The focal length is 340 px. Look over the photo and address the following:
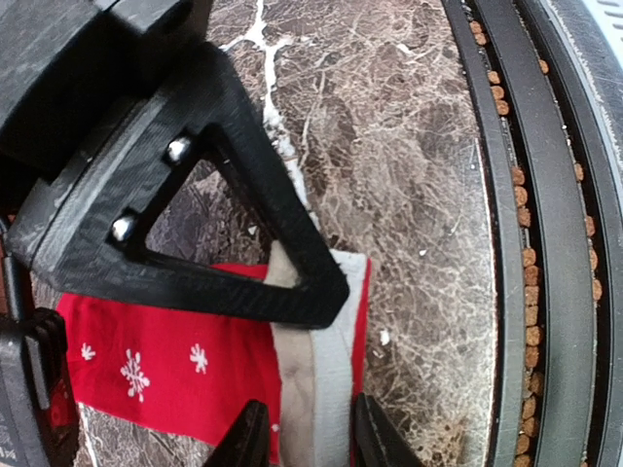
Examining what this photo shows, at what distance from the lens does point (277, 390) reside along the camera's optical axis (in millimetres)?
113

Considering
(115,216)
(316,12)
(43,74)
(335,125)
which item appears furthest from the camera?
(316,12)

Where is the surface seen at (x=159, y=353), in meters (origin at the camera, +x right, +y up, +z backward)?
(-0.066, -0.054, -0.137)

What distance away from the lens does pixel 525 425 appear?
9.3cm

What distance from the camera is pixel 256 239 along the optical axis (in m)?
0.142

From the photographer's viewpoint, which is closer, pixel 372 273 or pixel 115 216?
pixel 115 216

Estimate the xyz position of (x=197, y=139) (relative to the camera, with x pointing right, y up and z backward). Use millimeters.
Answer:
(-23, 21, -69)

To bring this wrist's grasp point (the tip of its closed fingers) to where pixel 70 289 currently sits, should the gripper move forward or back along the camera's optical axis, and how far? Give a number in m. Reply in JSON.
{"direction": "back", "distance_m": 0.033}

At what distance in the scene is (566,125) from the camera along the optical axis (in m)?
0.110

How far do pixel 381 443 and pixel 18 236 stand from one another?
0.290ft

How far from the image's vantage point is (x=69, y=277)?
0.188ft

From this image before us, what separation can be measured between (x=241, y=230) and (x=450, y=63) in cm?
12.4

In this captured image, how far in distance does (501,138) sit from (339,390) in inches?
4.48

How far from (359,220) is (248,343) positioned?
6.4cm

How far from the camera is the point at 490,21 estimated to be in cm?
13.0

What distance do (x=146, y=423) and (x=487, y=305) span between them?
160 mm

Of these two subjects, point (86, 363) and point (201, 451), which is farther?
point (86, 363)

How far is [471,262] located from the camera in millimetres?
111

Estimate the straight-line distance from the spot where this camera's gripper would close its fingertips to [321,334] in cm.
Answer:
2.3

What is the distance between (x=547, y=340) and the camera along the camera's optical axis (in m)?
0.094

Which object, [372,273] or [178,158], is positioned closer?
[178,158]

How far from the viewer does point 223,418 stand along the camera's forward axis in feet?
0.392

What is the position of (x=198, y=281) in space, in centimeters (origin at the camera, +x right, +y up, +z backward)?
(-2.4, -1.1, -7.4)

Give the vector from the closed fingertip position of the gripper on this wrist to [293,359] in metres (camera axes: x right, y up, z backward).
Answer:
(-0.005, 0.014, -0.007)

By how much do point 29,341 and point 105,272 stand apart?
0.109 ft

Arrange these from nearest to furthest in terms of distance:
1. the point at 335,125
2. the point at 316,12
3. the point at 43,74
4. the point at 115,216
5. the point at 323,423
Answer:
the point at 43,74 → the point at 115,216 → the point at 323,423 → the point at 335,125 → the point at 316,12

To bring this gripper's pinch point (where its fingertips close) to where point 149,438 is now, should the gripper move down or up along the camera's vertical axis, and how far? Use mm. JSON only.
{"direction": "down", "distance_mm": 52}
